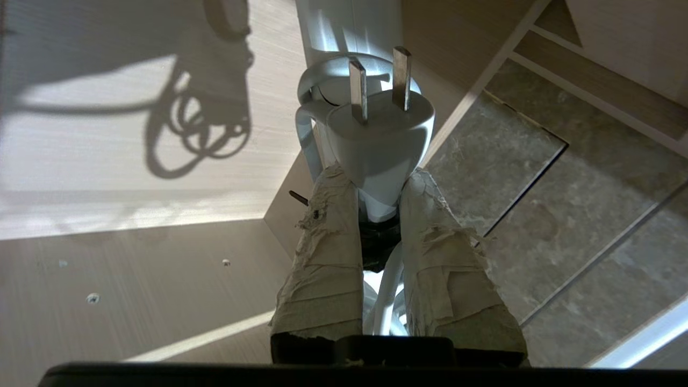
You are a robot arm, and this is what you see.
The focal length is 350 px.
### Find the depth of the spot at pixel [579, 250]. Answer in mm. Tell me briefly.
Maybe 314 mm.

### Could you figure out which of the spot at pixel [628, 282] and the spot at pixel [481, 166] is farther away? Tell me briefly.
Farther: the spot at pixel [481, 166]

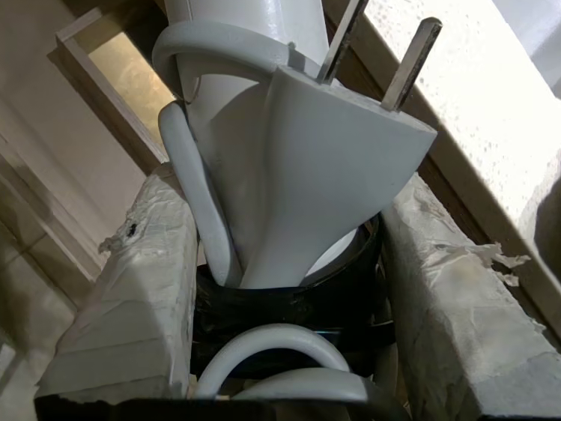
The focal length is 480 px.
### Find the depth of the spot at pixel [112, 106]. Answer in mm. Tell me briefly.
Maybe 760 mm.

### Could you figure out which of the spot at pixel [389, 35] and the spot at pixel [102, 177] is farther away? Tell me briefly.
Farther: the spot at pixel [102, 177]

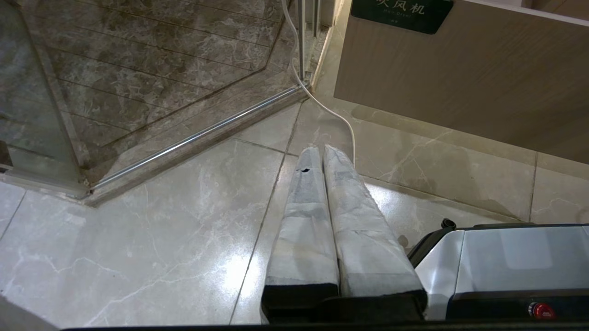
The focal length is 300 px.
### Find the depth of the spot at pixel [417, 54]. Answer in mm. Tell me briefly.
Maybe 370 mm.

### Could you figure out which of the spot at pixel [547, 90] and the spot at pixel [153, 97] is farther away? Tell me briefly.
Farther: the spot at pixel [153, 97]

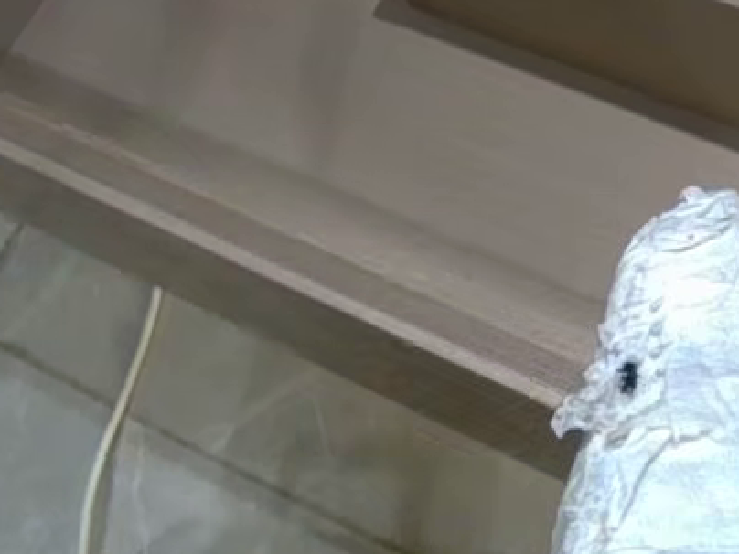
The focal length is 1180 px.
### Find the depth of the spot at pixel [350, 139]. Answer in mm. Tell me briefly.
Maybe 657 mm.

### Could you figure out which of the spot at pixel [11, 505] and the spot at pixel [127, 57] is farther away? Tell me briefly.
Farther: the spot at pixel [11, 505]

